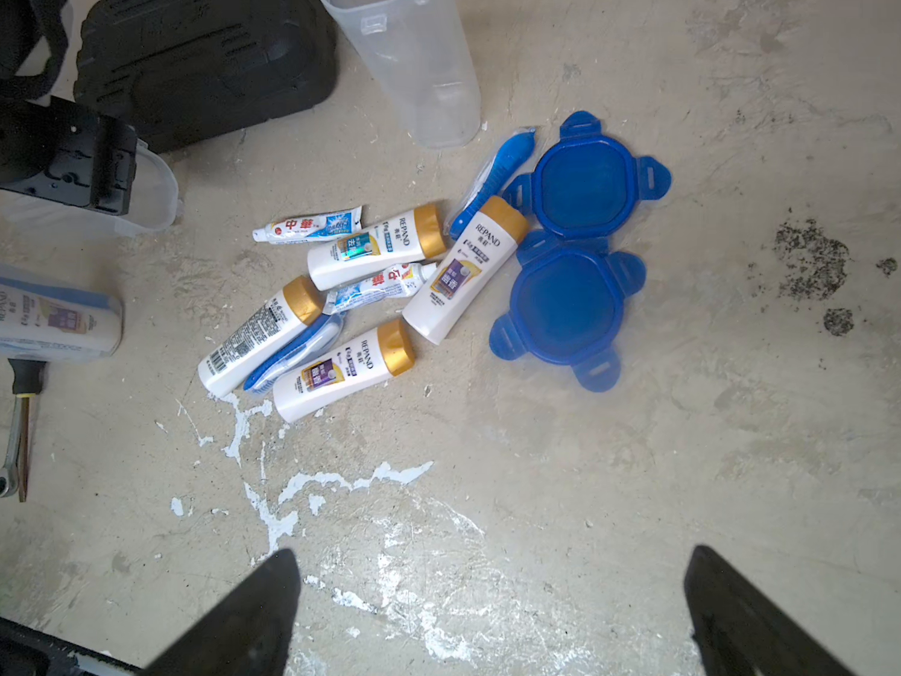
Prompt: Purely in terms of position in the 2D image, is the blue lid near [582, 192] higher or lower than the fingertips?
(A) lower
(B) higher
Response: B

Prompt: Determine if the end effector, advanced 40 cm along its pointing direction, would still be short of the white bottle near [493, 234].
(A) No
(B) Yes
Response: A

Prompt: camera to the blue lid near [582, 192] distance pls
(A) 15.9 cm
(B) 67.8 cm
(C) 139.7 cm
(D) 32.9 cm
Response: D

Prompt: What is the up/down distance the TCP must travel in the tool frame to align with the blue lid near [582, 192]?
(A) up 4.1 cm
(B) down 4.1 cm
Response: A

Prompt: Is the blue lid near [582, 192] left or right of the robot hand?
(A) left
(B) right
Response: B

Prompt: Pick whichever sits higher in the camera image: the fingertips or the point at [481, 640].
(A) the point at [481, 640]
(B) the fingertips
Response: B

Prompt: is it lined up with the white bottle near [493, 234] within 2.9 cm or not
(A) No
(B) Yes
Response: B

